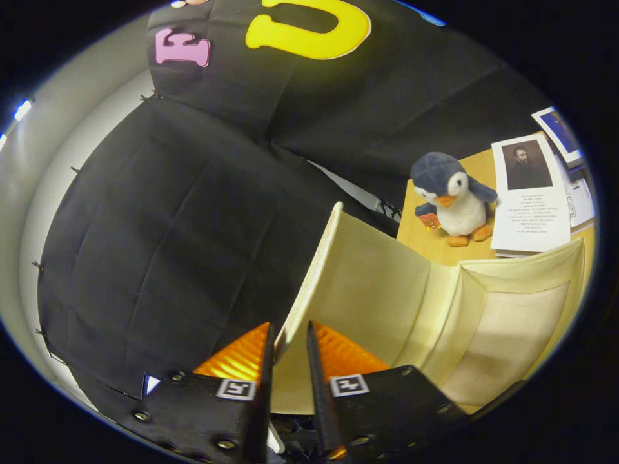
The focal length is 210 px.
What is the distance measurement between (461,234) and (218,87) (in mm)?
1018

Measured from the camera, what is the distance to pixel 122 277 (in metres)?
0.571

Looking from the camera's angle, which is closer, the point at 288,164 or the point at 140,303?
the point at 140,303

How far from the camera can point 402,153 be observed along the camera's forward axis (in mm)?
654

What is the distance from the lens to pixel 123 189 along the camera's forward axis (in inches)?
24.55

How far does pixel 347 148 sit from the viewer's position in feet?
2.528

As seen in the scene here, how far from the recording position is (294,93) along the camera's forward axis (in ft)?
1.921

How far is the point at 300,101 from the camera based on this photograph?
617 mm

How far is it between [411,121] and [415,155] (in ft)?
0.511

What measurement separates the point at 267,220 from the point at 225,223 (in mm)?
175

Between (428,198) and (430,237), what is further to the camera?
(430,237)

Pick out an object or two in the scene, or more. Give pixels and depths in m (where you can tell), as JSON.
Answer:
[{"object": "cream storage box", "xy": [504, 323]}, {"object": "wooden table", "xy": [423, 241], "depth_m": 0.518}, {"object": "plush penguin", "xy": [452, 197], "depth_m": 0.295}, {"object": "portrait", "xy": [530, 199]}]

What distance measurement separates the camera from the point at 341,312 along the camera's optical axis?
0.154 meters

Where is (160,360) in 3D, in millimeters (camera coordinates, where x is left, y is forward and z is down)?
(609, 555, 619)

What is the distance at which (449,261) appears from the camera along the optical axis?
0.411m

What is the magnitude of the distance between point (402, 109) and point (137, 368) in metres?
1.499

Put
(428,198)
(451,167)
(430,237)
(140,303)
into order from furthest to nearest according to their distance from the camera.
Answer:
(140,303) > (430,237) > (428,198) > (451,167)

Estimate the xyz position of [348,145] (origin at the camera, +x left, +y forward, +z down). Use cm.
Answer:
(-15.8, 75.3, -38.6)
